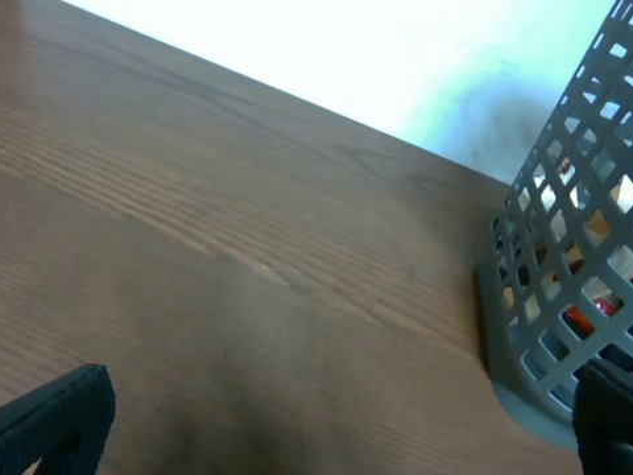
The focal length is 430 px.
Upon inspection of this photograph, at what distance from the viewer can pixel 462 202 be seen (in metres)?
0.522

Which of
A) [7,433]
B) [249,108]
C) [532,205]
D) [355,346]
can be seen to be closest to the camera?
[7,433]

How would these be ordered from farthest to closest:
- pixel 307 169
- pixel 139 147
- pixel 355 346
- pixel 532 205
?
pixel 307 169 → pixel 139 147 → pixel 532 205 → pixel 355 346

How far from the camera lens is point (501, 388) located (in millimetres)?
309

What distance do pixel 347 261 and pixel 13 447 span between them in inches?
12.31

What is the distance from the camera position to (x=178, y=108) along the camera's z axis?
471 mm

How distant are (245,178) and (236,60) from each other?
0.864 feet

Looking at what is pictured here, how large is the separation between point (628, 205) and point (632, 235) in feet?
0.090

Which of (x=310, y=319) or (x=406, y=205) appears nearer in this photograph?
(x=310, y=319)

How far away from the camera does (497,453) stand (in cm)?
27.7

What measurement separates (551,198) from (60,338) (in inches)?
13.42

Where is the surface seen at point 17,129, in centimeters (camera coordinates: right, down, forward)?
(-25.5, -9.2, 36.1)

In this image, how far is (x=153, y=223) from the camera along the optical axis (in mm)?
331

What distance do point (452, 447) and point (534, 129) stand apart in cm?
45.0

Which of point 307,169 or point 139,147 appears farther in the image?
point 307,169

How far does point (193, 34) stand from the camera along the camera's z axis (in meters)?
0.584

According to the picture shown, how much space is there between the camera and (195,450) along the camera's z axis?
0.221 metres

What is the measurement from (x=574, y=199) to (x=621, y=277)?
0.278ft

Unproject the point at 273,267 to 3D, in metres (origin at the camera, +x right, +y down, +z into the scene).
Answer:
(-0.034, 0.023, 0.339)

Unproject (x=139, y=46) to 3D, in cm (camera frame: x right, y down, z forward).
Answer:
(-23.4, -25.1, 56.0)

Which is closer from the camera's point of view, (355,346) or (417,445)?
(417,445)

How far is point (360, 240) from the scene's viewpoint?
40.0 cm

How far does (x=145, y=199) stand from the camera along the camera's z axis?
0.348m
